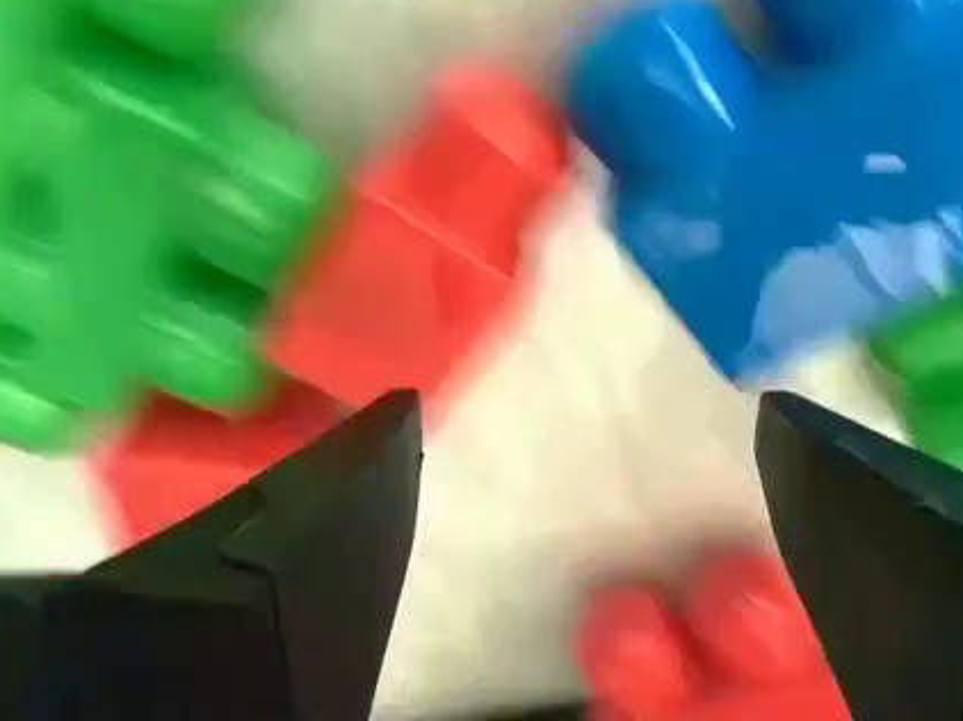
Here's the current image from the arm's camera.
the blue block located at [866, 128] in-plane fingertip correction (mm) ... right 38, up 43
the blue block located at [866, 128] z-depth (mm) ... 104
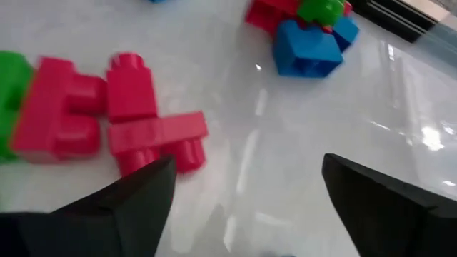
the green block located at [11, 100] in-plane fingertip correction (mm) ... left 139, up 24
the green block located at [11, 100] z-depth (mm) ... 136
